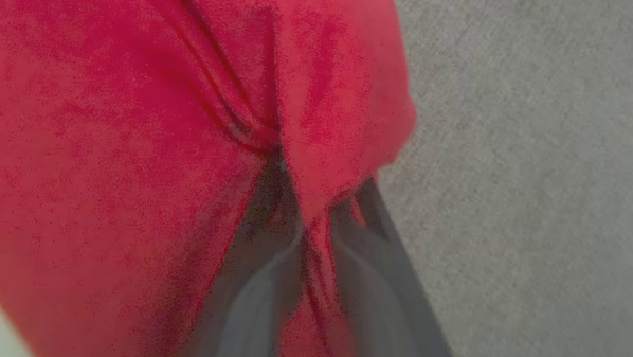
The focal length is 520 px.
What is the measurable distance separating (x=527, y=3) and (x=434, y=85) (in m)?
0.06

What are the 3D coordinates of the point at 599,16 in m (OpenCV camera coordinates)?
(0.116, -0.066, 0.201)

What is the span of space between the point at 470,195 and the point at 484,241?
0.54 inches

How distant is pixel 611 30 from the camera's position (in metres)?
0.20

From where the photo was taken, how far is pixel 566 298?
6.20 inches

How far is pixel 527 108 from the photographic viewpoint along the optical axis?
173 millimetres

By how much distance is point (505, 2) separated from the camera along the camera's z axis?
183 millimetres

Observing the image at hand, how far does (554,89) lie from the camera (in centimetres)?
18.0

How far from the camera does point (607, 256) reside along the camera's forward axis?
16.7cm

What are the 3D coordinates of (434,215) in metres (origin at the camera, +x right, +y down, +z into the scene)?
(0.033, 0.010, 0.148)

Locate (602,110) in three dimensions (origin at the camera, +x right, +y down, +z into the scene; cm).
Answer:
(10.6, -2.5, 18.6)

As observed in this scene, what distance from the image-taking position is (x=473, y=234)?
0.15 metres

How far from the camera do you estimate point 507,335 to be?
0.15 metres

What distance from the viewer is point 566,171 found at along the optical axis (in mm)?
172
